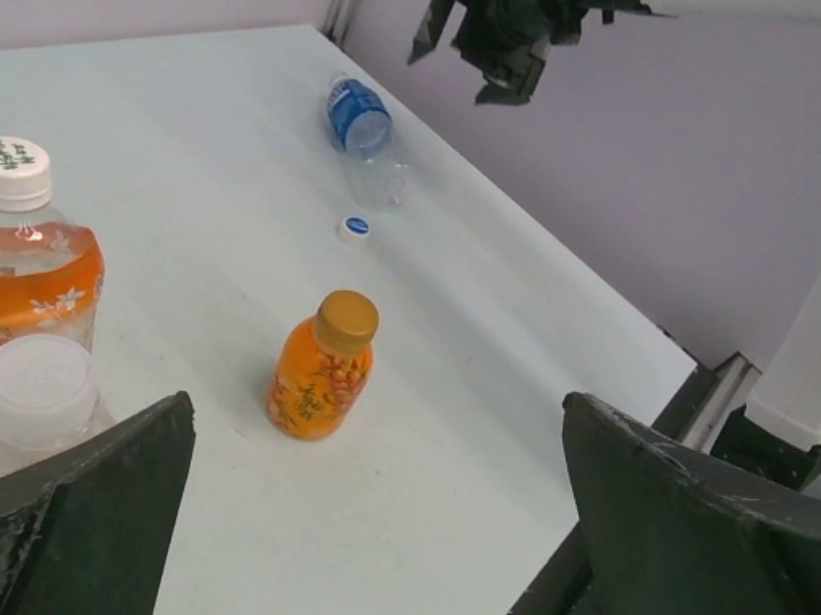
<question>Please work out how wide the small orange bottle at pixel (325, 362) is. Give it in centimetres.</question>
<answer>5.9 centimetres</answer>
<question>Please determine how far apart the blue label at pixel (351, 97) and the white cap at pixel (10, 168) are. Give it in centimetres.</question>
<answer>51.8 centimetres</answer>
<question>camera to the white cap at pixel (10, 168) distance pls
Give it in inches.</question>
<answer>9.7 inches</answer>
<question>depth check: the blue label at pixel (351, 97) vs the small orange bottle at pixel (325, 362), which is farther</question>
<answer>The blue label</answer>
